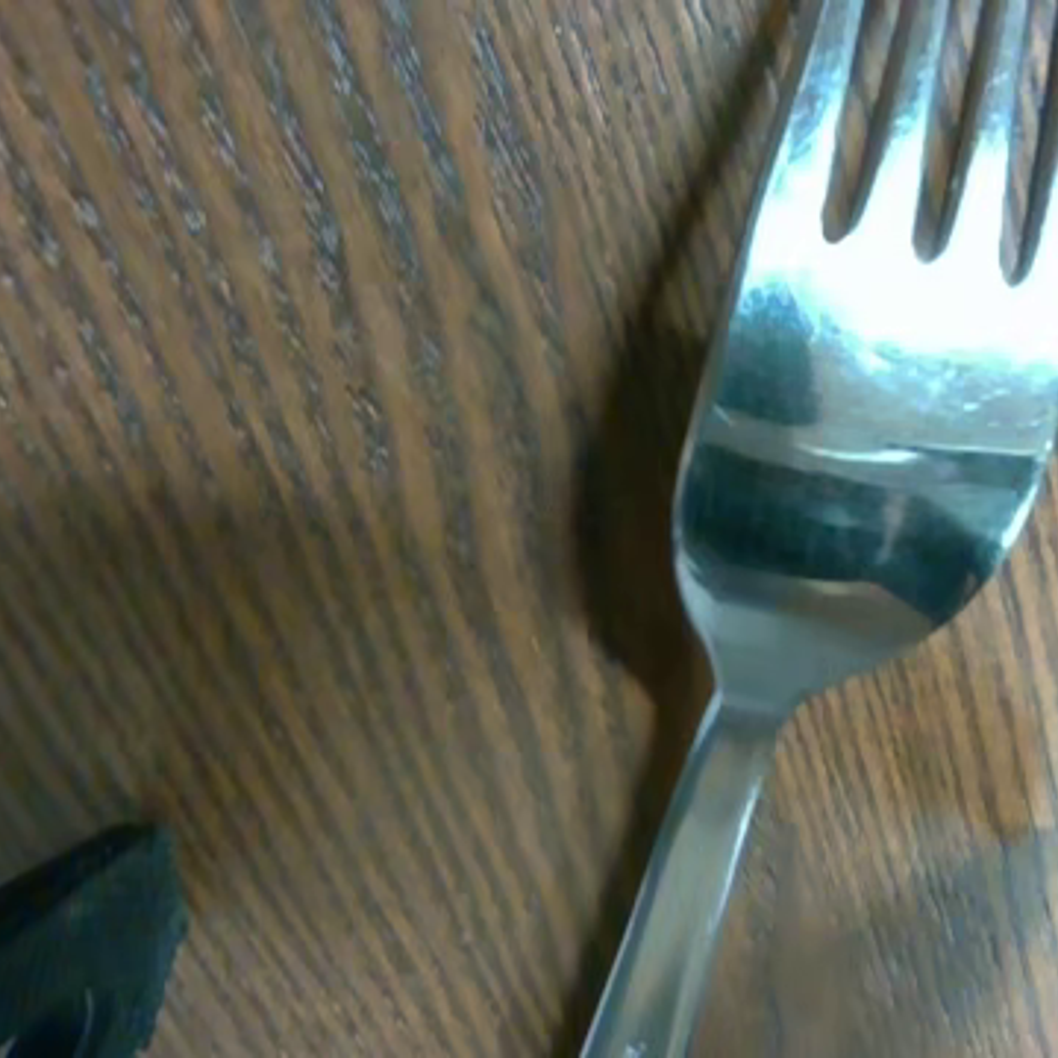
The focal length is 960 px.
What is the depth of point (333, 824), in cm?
9.6
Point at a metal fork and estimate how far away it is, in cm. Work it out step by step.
Location: (891, 351)
Opposite edges: (676, 486), (998, 567)
Apparent span = √((998 - 676)² + (567 - 486)²) = 332 px
Actual span ≈ 2.5 cm
Depth = focal length × actual span / apparent span = 960 × 2.5 / 332 = 7.2 cm
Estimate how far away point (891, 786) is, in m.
0.10
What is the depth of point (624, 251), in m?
0.08
